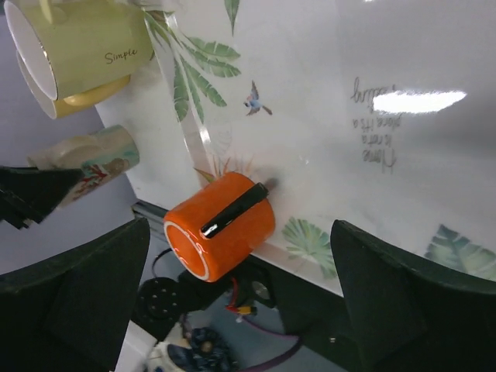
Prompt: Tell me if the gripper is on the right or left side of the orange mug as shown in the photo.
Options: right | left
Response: right

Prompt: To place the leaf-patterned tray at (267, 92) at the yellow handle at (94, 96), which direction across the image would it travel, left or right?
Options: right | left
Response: left

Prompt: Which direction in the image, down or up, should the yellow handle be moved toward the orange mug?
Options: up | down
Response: down

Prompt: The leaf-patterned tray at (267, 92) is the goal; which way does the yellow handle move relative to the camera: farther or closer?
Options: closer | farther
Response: closer

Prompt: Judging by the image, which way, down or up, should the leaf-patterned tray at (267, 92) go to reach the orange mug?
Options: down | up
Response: down

